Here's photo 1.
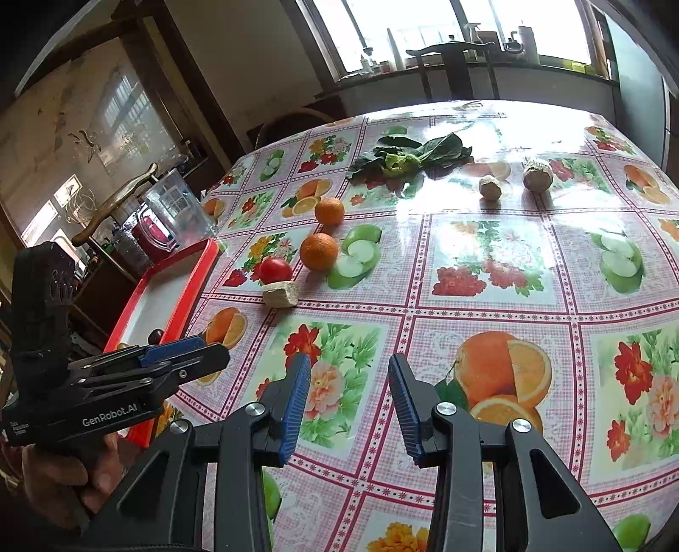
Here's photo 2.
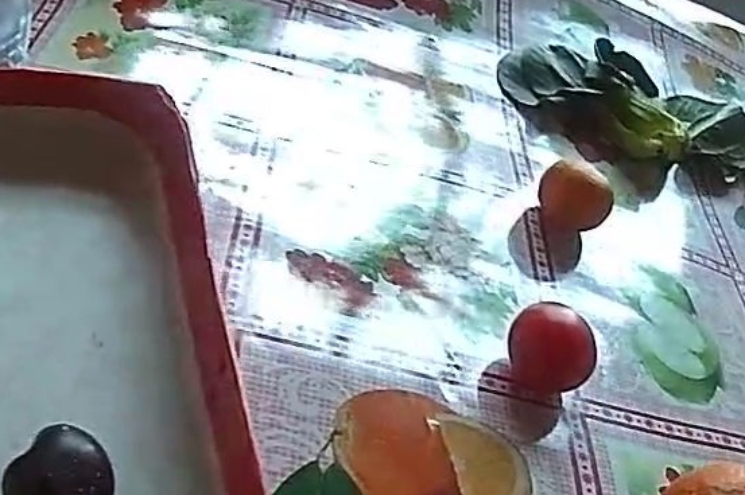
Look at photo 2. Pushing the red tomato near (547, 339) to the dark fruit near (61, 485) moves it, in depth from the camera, closer
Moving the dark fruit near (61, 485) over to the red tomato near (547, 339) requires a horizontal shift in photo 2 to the right.
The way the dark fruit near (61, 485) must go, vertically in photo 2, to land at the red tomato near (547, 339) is up.
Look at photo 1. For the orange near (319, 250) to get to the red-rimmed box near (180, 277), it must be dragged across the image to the left.
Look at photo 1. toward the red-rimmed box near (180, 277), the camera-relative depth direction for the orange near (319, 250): farther
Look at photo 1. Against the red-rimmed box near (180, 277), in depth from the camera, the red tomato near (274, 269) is closer.
